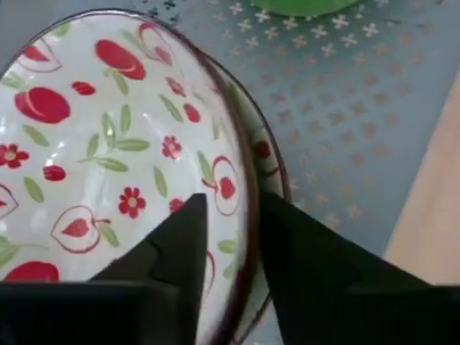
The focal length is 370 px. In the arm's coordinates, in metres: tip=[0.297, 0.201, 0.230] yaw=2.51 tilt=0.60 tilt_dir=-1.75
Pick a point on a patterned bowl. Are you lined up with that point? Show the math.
Patterned bowl: at (89, 183)
Where the gripper would land, going straight down: (268, 214)
Offset right in the image: about -0.068 m
Offset up in the image: about 0.012 m
Image right, in the arm's axes = (cos(yaw), sin(yaw)) = (cos(2.51), sin(2.51)) = (-0.807, 0.590)
Image up, in the arm's axes = (-sin(yaw), cos(yaw)) = (-0.590, -0.807)
Move = offset right * image right + offset up * image up = -0.068 * (-0.807, 0.590) + 0.012 * (-0.590, -0.807) = (0.048, -0.050) m
New position = tip + move = (0.297, 0.201) + (0.048, -0.050) = (0.345, 0.151) m
Distance to move = sqrt(0.048^2 + (-0.050)^2) = 0.069 m
Lined up (within 0.02 m)? 0.069 >= 0.02, so no
